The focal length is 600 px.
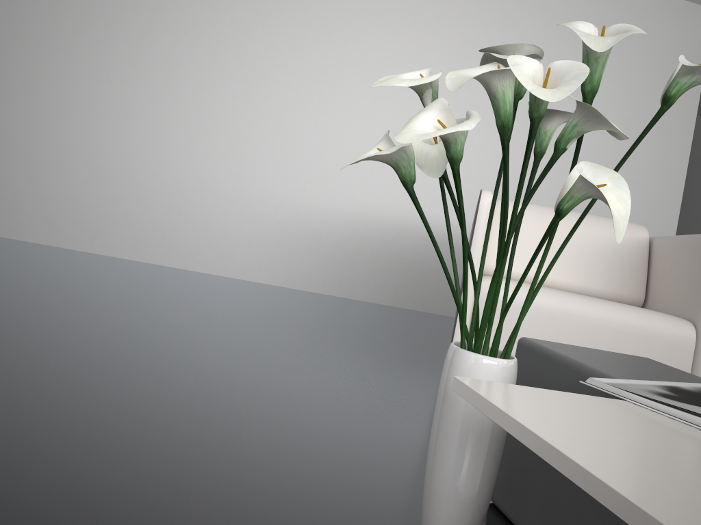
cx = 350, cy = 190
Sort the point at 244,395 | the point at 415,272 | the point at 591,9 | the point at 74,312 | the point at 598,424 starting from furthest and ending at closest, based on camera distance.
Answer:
the point at 591,9
the point at 415,272
the point at 74,312
the point at 244,395
the point at 598,424

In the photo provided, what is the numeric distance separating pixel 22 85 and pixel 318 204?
1.80 metres

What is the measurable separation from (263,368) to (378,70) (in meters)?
2.46

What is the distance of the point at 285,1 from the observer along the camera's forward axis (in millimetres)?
3684

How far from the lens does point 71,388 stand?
4.19 feet

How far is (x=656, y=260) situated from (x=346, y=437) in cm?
157

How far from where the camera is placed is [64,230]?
3403mm

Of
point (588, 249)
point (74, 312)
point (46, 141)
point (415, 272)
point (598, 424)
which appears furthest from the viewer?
point (415, 272)

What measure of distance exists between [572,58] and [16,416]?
391 cm

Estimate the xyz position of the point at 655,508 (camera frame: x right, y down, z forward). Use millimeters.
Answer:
(205, 214, 405)

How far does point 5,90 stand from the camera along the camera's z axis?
3345 mm

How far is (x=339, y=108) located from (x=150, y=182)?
1.21 metres

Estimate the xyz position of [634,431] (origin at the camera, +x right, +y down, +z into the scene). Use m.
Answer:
(0.29, 0.24, 0.60)

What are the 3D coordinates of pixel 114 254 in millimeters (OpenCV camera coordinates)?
(-1353, 370, 3458)

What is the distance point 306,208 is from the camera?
12.1ft

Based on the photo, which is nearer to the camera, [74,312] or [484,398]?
[484,398]

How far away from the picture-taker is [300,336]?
7.54 ft

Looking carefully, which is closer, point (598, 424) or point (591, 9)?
point (598, 424)

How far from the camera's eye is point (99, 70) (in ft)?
11.3

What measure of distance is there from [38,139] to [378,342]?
225 cm

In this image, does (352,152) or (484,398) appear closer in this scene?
(484,398)

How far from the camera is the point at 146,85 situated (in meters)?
3.50

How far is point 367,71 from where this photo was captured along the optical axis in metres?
3.79
